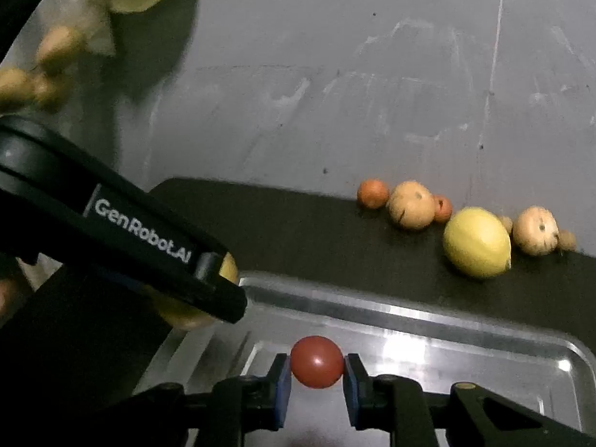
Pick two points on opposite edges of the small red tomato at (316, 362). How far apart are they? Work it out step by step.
Real size ≈ 2.3 cm
Opposite edges: (316, 335), (316, 389)
Size in the image = 389 − 335 = 54 px
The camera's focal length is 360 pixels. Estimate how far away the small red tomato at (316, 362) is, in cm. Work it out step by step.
Distance from the camera = focal length × real size ÷ size in the image = 360 × 2.3 ÷ 54 = 15.3 cm
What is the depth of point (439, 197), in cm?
34.2
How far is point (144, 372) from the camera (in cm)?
21.4
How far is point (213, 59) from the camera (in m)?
0.324
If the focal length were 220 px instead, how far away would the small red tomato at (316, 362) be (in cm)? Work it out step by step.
Distance from the camera = focal length × real size ÷ size in the image = 220 × 2.3 ÷ 54 = 9.4 cm
